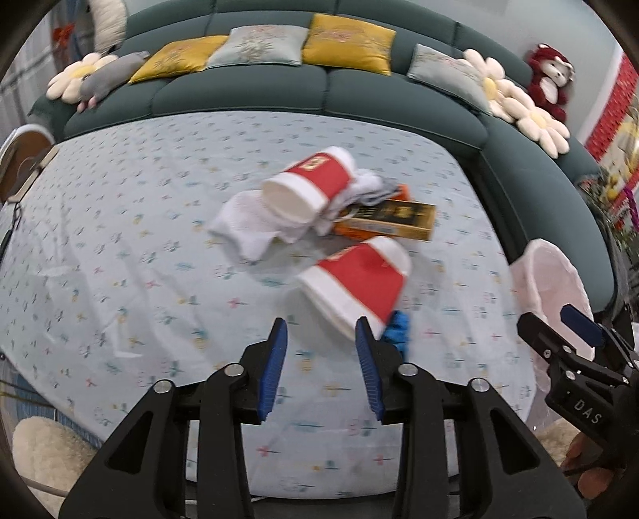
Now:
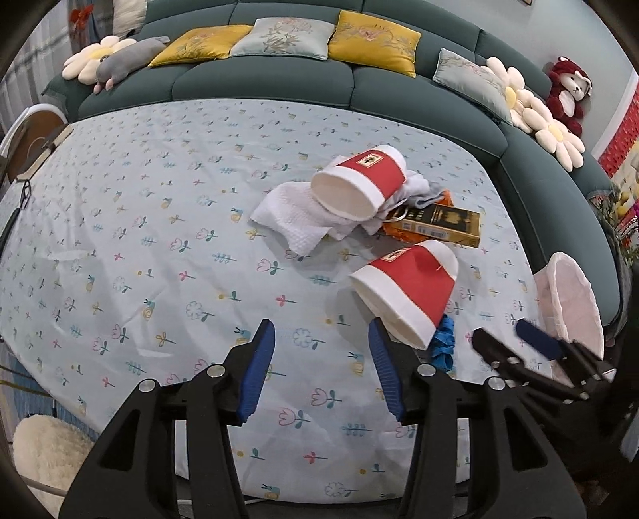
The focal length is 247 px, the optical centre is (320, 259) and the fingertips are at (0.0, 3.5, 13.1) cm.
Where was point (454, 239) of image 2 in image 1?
[404, 233]
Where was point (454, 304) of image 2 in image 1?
[413, 300]
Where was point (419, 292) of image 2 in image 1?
[363, 289]
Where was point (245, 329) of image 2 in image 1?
[203, 330]
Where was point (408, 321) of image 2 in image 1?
[351, 319]
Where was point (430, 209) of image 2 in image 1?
[382, 206]
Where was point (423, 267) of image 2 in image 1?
[367, 264]
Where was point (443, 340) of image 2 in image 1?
[394, 337]
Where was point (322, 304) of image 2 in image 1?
[272, 305]
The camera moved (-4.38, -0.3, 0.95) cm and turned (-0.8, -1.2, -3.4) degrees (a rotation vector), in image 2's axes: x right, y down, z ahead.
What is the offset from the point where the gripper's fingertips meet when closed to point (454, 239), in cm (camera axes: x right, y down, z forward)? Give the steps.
In image 1: (404, 233)
Lens distortion: too large to triangulate
Depth ≈ 21.2 cm
Right of the camera ≈ 12.9 cm
Down from the camera ≈ -2.0 cm
Offset = (right, down, depth) - fingertips = (12.9, -2.0, 21.2) - (0.0, 3.5, 13.1) = (12.9, -5.5, 8.1) cm
Between the fingers? no
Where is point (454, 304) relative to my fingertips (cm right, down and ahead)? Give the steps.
In image 1: (413, 300)
Lens distortion: too large to triangulate
Depth ≈ 23.3 cm
Right of the camera ≈ 14.4 cm
Down from the camera ≈ 4.8 cm
Offset = (right, down, depth) - fingertips = (14.4, 4.8, 23.3) - (0.0, 3.5, 13.1) = (14.4, 1.3, 10.2) cm
Between the fingers? no
